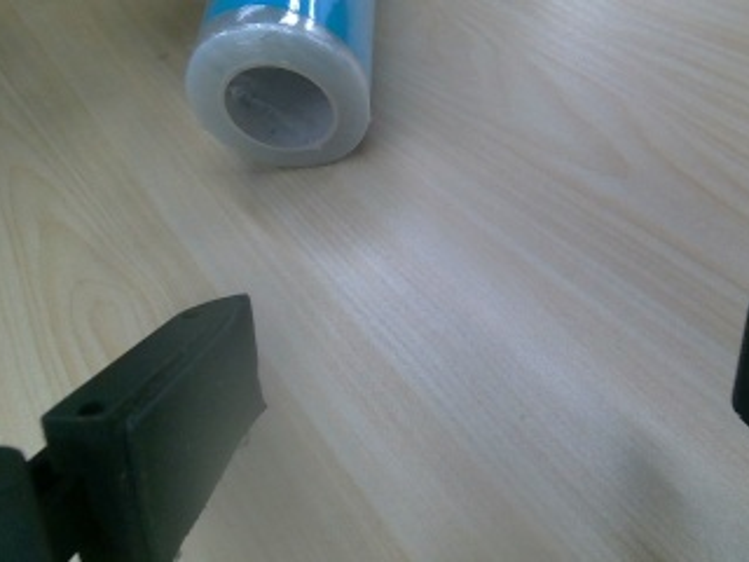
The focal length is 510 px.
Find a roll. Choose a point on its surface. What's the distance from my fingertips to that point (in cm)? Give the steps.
Where the fingertips would meet: pixel (488, 310), depth: about 11.2 cm
Roll: pixel (282, 57), depth: about 16.0 cm
Ahead = object depth - fingertip depth = 16.0 - 11.2 = 4.8 cm
Right of the fingertips: about -6.1 cm
Down from the fingertips: about -7.7 cm
Total distance = sqrt(ahead^2 + right^2 + down^2) = sqrt(4.8^2 + (-6.1)^2 + (-7.7)^2) = 10.9 cm
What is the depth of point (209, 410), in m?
0.077
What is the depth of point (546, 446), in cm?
13.8
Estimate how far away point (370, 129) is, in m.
0.203
